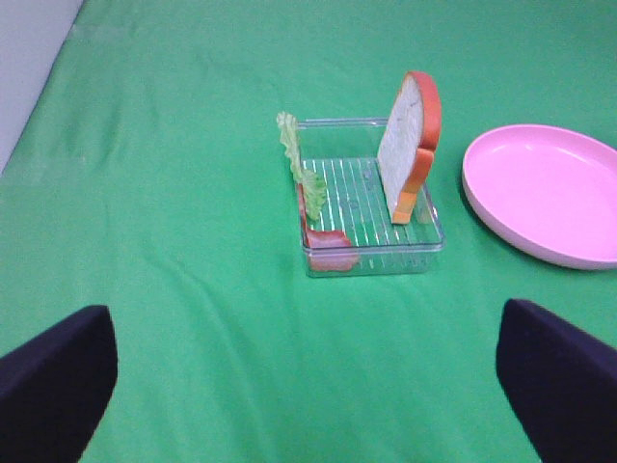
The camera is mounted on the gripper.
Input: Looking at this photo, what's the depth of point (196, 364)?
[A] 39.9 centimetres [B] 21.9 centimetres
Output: [A]
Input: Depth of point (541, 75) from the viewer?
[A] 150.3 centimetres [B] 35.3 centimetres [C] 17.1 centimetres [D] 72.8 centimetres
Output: [D]
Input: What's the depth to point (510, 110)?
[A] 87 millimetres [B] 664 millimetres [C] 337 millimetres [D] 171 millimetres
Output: [B]
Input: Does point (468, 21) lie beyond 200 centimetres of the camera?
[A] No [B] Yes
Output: [A]
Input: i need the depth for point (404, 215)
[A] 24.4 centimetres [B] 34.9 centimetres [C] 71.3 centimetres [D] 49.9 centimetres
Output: [D]
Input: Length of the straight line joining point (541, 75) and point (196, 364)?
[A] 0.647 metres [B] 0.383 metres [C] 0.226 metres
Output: [A]
